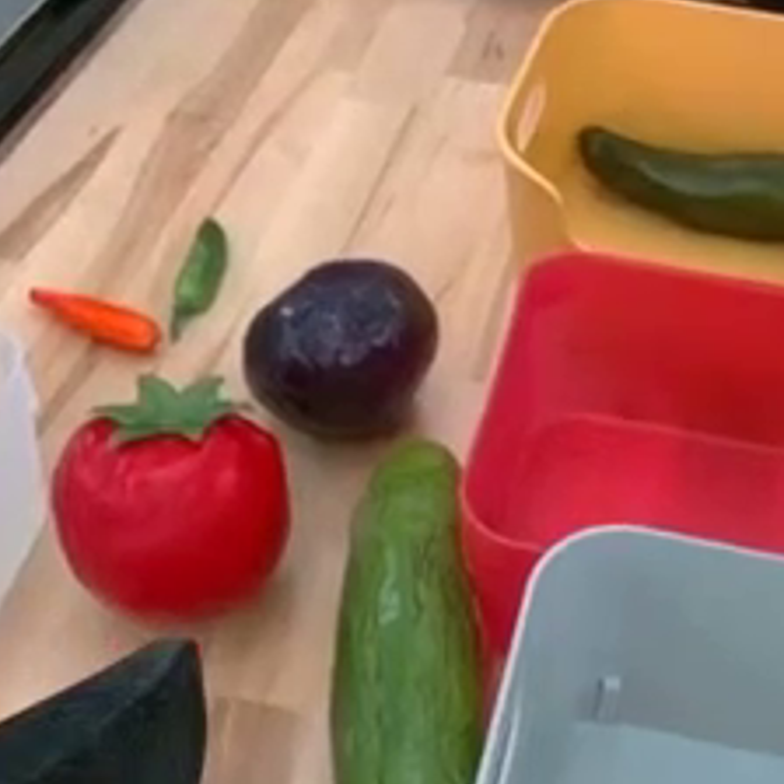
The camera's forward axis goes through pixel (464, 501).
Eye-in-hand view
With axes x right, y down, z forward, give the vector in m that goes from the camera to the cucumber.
(-0.017, 0.047, 0.294)
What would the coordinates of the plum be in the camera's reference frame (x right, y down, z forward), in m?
(-0.040, -0.050, 0.365)
